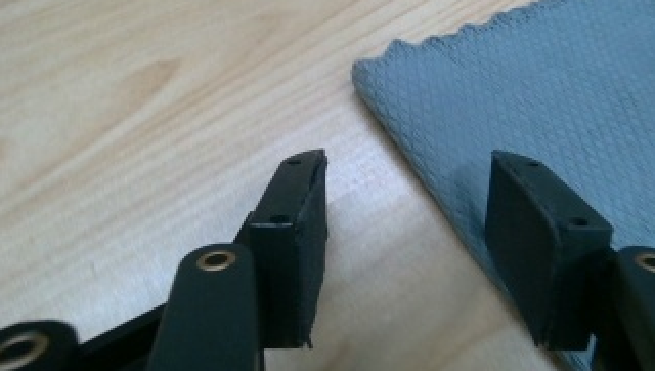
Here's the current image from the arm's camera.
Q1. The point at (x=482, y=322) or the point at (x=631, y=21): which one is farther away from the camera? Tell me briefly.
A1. The farther one is the point at (x=631, y=21).

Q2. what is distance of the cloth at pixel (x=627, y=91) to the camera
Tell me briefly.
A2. 0.111 meters.

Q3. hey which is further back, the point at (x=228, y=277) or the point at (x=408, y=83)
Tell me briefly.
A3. The point at (x=408, y=83) lies farther out.

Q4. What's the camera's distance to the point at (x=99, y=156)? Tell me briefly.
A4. It's about 0.121 meters away.

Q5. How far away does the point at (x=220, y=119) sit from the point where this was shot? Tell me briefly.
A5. It's about 0.125 meters away.

